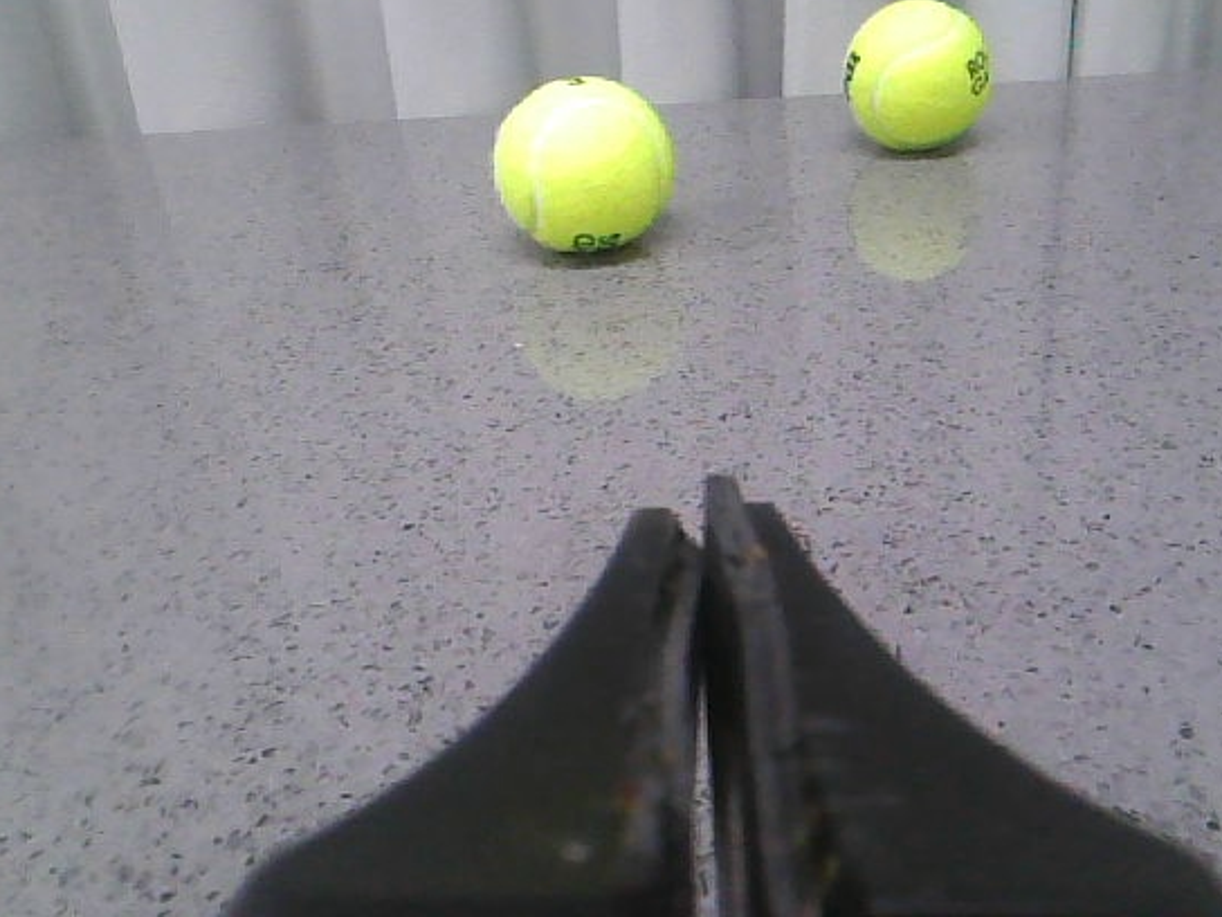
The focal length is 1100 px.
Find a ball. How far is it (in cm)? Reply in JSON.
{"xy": [585, 153], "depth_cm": 41.5}
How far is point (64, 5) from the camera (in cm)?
66.6
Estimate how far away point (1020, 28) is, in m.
0.641
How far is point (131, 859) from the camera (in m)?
0.193
